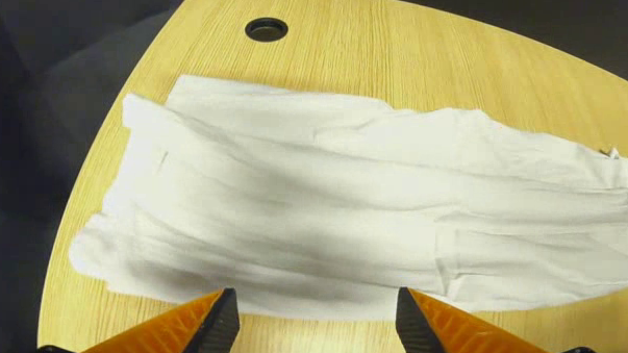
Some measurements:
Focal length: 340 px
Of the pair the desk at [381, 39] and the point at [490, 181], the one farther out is the desk at [381, 39].
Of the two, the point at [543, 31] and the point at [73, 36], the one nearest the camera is the point at [73, 36].
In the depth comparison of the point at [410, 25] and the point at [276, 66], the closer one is the point at [276, 66].
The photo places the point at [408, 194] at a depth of two hundred fifty-eight millimetres.
